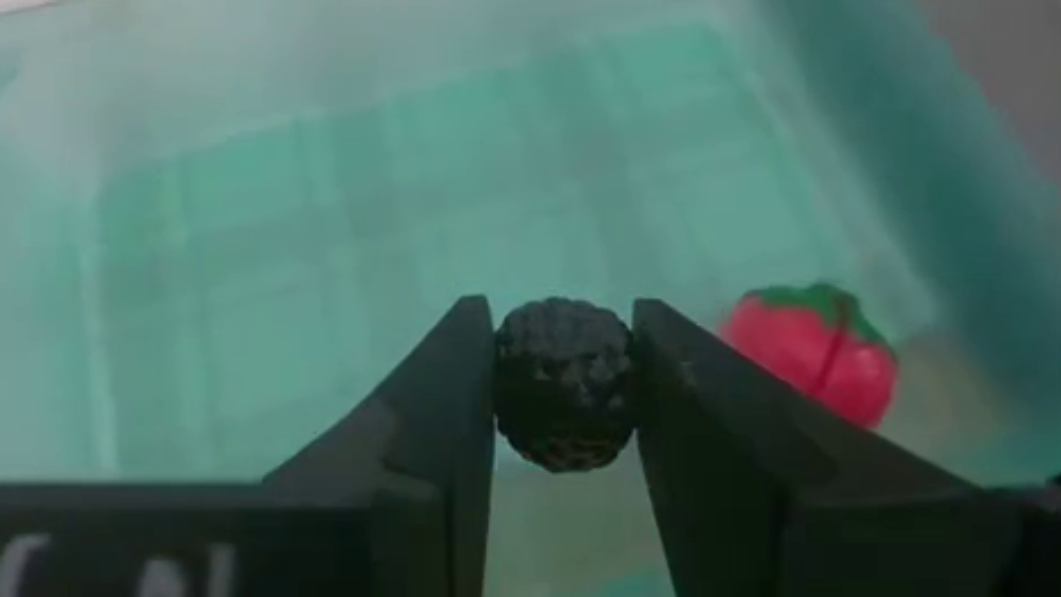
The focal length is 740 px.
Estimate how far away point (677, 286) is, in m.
0.235
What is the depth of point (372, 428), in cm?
6.7
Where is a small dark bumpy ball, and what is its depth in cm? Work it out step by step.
Location: (562, 340)
Edges: (565, 299), (565, 471)
Span in pixels = 471 - 299 = 172 px
Real span ~ 2.3 cm
Depth = focal length * real span / span in pixels = 740 * 2.3 / 172 = 9.9 cm
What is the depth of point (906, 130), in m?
0.213
